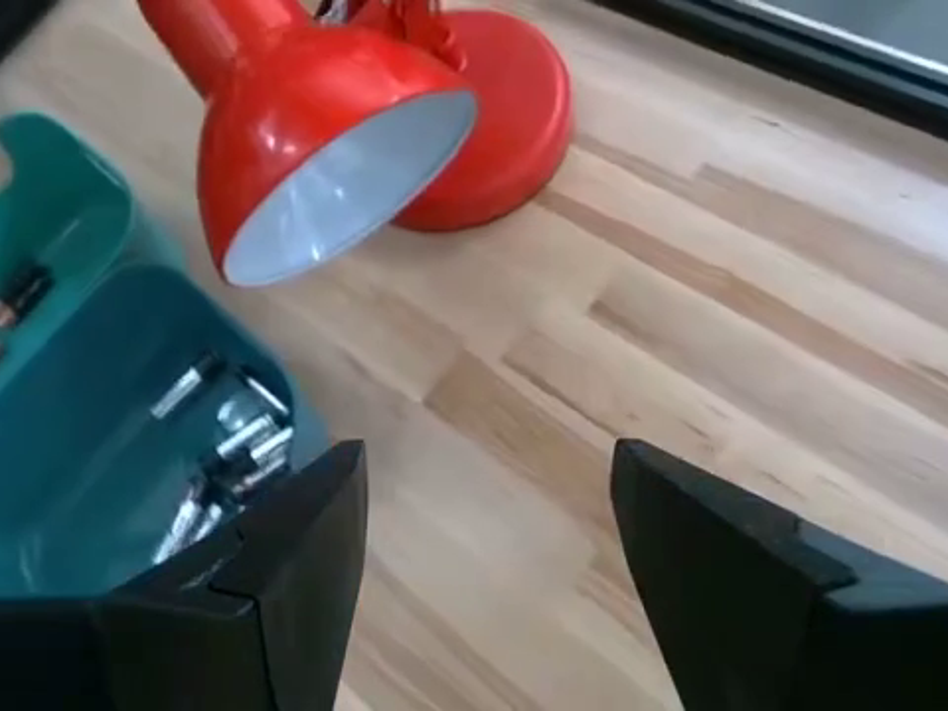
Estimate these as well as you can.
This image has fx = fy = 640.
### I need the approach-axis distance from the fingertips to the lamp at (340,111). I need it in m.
It's 0.122 meters.

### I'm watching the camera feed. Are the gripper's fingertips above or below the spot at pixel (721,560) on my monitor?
The gripper's fingertips appear above the spot at pixel (721,560) in the photo.

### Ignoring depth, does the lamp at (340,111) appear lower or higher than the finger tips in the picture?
In the picture, the lamp at (340,111) appears higher than the finger tips.

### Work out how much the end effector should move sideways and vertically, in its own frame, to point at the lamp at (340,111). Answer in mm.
Move the gripper 41 millimeters to the left and 58 millimeters up.

